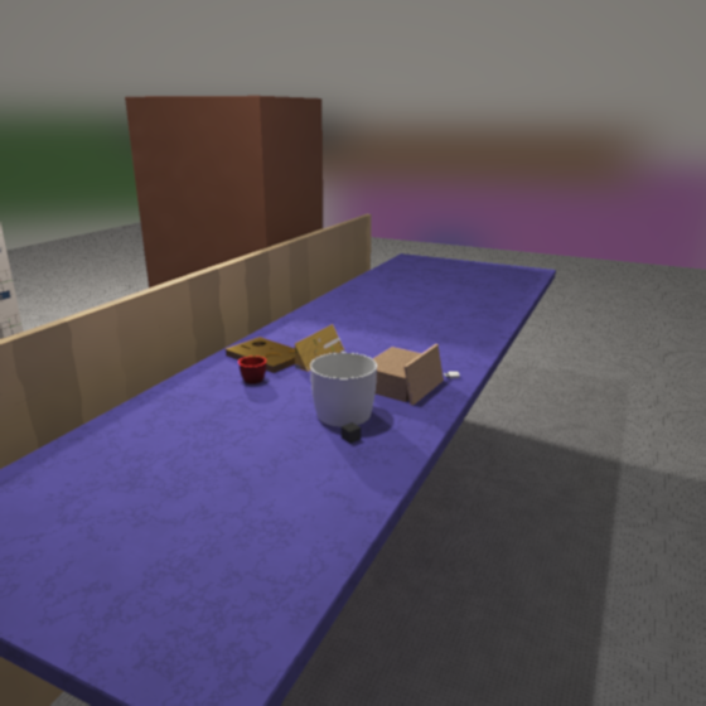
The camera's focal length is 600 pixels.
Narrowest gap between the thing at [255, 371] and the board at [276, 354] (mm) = 23
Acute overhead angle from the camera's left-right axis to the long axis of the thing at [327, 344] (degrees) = 59
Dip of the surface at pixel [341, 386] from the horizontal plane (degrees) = 89
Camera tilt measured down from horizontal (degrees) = 22
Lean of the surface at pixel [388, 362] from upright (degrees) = 90
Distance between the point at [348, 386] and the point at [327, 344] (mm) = 337
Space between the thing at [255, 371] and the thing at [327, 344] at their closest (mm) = 71
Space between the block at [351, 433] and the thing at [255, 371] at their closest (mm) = 263
